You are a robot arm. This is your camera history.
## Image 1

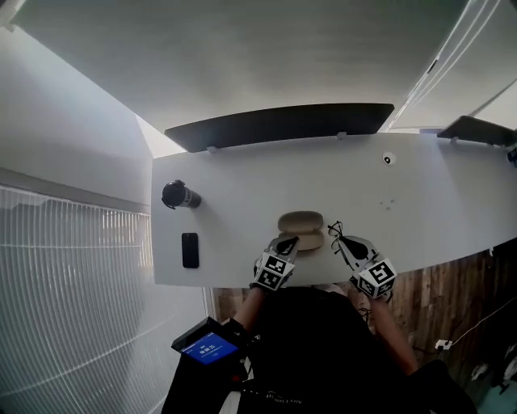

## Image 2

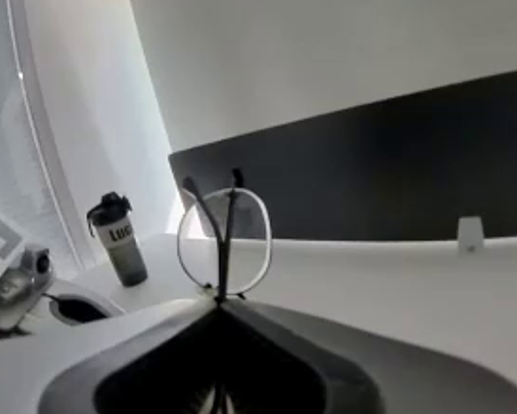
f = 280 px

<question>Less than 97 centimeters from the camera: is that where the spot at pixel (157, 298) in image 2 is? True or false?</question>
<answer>True.</answer>
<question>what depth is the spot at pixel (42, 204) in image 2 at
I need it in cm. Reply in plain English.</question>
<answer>About 70.2 centimeters.</answer>
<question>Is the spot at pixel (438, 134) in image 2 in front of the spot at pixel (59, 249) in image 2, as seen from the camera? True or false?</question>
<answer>True.</answer>
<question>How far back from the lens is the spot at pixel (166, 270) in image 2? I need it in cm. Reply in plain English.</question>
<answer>Approximately 66.5 centimeters.</answer>
